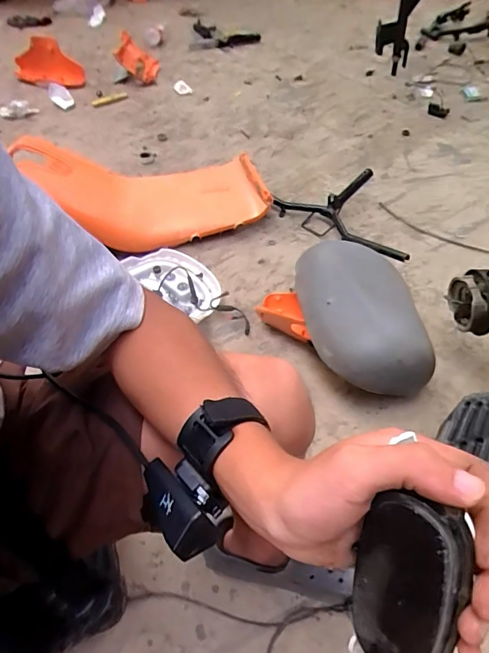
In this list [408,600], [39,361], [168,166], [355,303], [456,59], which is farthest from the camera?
[456,59]

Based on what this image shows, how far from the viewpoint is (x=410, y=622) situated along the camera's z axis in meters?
0.215

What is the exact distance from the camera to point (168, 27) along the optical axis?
1.914m

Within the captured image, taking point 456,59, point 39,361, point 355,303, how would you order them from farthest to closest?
point 456,59 → point 355,303 → point 39,361

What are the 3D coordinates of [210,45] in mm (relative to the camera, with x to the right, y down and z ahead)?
(-136, -1130, 1753)

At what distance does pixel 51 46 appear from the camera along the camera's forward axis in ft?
5.287

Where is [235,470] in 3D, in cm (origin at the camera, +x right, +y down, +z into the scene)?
(-0.5, 8.7, 26.5)

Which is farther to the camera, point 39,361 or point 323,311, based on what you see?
point 323,311

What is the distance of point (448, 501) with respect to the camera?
0.189m

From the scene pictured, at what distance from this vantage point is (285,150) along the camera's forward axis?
1441mm

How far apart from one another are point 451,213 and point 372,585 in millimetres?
1292

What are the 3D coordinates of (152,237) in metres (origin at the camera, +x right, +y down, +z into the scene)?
(-0.245, -0.238, 1.163)

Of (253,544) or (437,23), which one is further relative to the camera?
(437,23)

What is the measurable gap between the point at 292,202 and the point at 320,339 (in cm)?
58.1

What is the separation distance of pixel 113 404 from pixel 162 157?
1162 mm

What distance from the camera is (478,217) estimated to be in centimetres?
128.8

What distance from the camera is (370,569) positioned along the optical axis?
0.748ft

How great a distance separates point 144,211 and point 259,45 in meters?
1.052

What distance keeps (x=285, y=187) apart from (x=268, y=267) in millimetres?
353

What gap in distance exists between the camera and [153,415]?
0.333m

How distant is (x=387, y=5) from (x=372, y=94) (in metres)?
0.506

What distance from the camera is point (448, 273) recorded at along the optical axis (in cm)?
114.8
